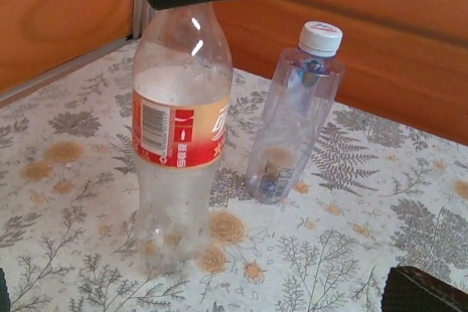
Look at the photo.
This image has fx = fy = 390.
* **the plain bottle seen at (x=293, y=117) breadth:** 54 mm
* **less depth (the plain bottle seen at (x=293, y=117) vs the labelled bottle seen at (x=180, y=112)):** the labelled bottle
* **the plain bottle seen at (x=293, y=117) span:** 180 mm
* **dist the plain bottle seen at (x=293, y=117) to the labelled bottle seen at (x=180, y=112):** 146 mm
